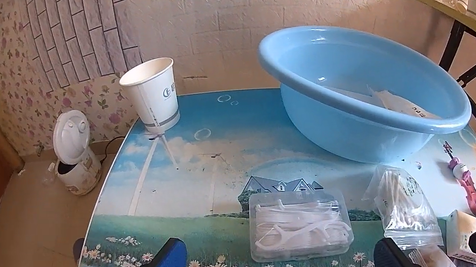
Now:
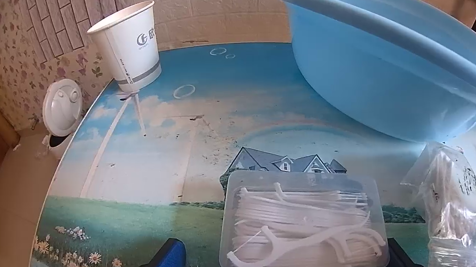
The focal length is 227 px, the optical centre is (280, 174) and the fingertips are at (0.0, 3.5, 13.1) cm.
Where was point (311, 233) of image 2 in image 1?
[303, 226]
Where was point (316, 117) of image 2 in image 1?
[302, 151]
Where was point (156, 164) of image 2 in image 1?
[191, 189]
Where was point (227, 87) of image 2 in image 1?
[236, 130]
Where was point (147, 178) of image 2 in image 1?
[185, 199]
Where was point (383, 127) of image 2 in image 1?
[349, 156]
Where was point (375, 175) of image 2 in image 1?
[343, 190]
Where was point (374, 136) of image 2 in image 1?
[344, 162]
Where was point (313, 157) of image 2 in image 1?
[300, 180]
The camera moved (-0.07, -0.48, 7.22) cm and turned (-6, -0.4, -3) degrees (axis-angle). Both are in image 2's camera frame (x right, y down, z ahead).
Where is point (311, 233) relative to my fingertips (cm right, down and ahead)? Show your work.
Match in image 1: (303, 226)
Lens distortion: small
With the camera's turn undone = (303, 226) rotated by (6, 0.4, 3) degrees = (302, 203)
Shift in y = 203 - 233 = -30 px
Pixels from centre = 203 - 174 = 29 px
Depth = (focal length * move down - pixels from centre * move ahead) / shift = (227 * (-0.48) - 29 * 7.22) / (-30) = (-108.96 - 209.38) / (-30) = -318.34 / (-30) = 10.6 cm
Right of the camera = (x - centre x) * depth / focal length = (311 - 280) * 10.6 / 227 = 1.4 cm
Down from the camera = (y - centre y) * depth / focal length = (233 - 174) * 10.6 / 227 = 2.8 cm
From the fingertips = (right, down, depth) - fingertips = (1.4, 2.8, 10.6) - (0.0, 3.5, 13.1) = (1.4, -0.7, -2.5) cm
If I closed now, would that point be between the fingertips? maybe
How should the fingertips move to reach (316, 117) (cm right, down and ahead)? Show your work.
Match in image 1: (302, 151)
Lens distortion: too large to triangulate
Estimated depth ~ 17.3 cm
Right of the camera ~ 2.9 cm
Down from the camera ~ -4.5 cm
From the fingertips = (right, down, depth) - fingertips = (2.9, -4.5, 17.3) - (0.0, 3.5, 13.1) = (2.9, -8.0, 4.2) cm
If I closed now, would that point be between the fingertips? no
